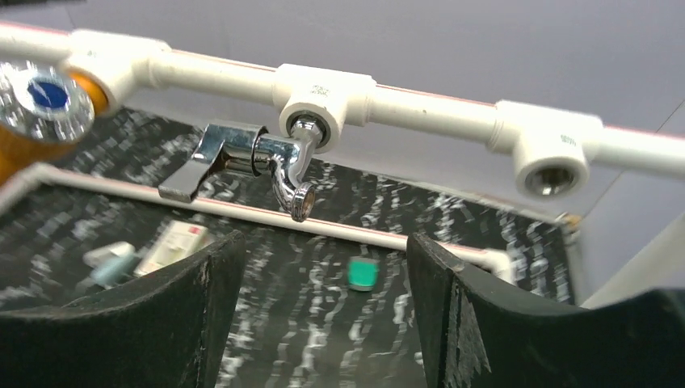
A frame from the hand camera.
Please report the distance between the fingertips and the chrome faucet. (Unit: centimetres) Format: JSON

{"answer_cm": 6.7}

